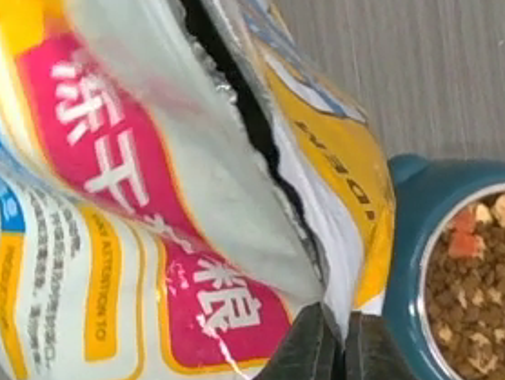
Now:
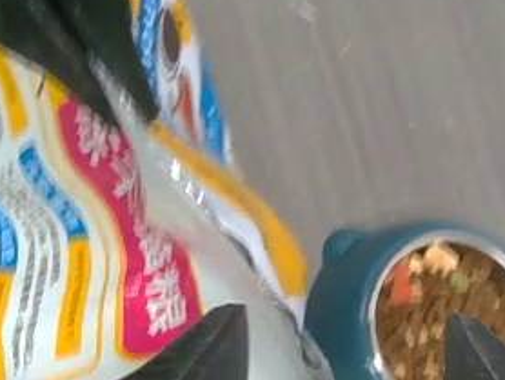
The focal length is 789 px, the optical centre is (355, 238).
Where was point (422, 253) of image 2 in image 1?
[493, 201]
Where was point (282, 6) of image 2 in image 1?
out of view
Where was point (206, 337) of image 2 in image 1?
on the gripper
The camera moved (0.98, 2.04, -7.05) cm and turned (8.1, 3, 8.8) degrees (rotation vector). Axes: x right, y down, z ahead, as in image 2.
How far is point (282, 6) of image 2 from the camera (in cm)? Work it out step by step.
Same point in image 1: out of view, so can't triangulate
Estimated depth ≈ 54.6 cm
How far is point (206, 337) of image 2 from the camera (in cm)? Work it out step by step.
Same point in image 1: it moves with the camera, so can't triangulate
Estimated depth ≈ 12.7 cm
